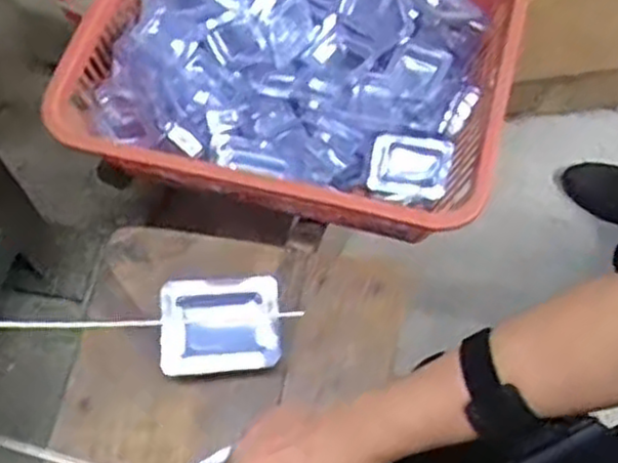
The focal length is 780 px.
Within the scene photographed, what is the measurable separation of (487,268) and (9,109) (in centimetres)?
80.8

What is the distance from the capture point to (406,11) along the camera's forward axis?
3.246ft

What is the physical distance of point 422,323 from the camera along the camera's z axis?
1244 mm

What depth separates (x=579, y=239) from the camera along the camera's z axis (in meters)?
1.264

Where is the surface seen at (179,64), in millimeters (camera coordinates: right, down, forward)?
(-155, -201, 951)

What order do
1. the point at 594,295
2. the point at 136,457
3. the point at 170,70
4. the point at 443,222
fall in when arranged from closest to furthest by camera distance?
1. the point at 594,295
2. the point at 136,457
3. the point at 443,222
4. the point at 170,70

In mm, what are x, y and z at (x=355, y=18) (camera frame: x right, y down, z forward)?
(60, -276, 1016)

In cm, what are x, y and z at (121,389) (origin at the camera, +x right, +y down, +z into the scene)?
(-14.5, 12.3, 61.2)

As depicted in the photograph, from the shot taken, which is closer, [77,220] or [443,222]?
[443,222]

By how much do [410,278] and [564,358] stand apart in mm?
793

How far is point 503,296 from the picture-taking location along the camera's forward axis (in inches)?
48.51

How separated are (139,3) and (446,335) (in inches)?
26.72

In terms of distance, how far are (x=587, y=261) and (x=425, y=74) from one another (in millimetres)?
485

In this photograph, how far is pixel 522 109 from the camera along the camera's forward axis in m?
1.371

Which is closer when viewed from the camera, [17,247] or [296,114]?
[296,114]

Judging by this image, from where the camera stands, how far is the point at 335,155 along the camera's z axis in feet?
3.185

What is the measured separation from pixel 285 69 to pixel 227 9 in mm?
101

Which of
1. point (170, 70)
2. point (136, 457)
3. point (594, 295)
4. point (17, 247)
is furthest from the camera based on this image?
point (17, 247)

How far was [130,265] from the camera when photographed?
0.664 metres

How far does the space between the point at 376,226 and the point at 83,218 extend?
0.599m

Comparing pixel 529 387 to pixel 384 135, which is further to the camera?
pixel 384 135

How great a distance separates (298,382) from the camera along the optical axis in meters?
0.620

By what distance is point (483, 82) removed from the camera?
994mm
